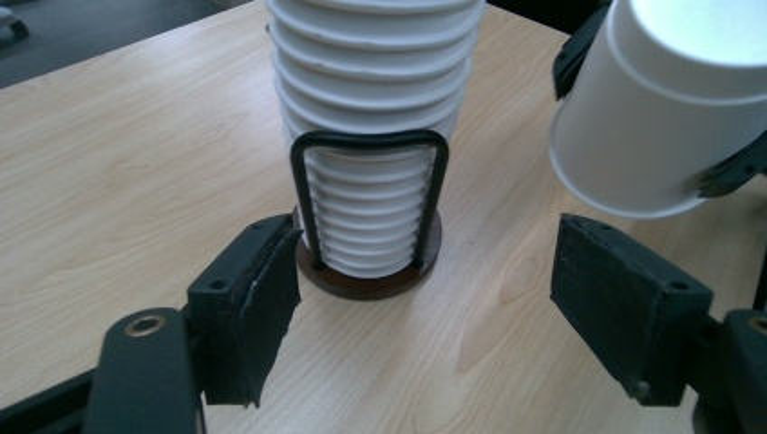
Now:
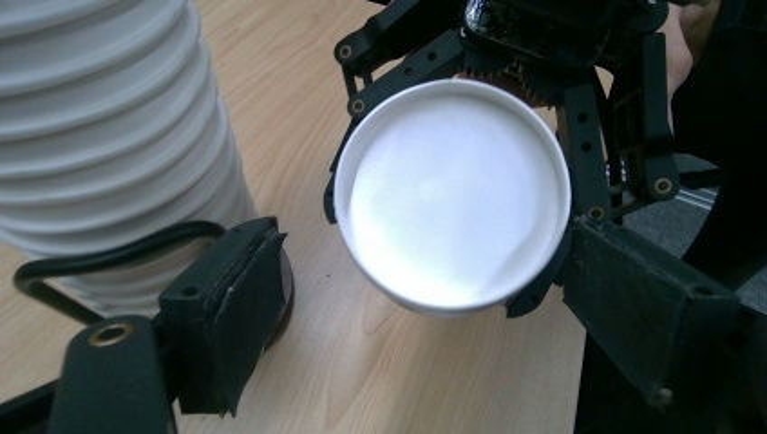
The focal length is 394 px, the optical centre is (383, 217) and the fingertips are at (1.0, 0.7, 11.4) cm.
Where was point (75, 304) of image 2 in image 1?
[305, 190]
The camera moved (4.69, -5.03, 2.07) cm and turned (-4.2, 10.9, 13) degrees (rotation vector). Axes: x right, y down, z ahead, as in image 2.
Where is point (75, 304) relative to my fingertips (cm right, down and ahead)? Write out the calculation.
Match in image 1: (305, 190)
Lens distortion: small
Without the rotation = (305, 190) rotated by (4.2, -10.9, -13) degrees = (215, 187)
Shift in x = 215 − 75 = 140 px
Pixels from centre = 215 − 383 = -168 px
Depth = (focal length × move right − pixels from centre × move ahead) / shift = (394 × 4.69 − (-168) × 2.07) / 140 = (1847.86 − (-347.76)) / 140 = 2195.62 / 140 = 15.7 cm
Right of the camera ≈ -12.5 cm
Down from the camera ≈ 3.5 cm
From the fingertips = (right, down, depth) − fingertips = (-12.5, 3.5, 15.7) − (1.0, 0.7, 11.4) = (-13.5, 2.8, 4.3) cm
Would the fingertips close on that exact spot? no
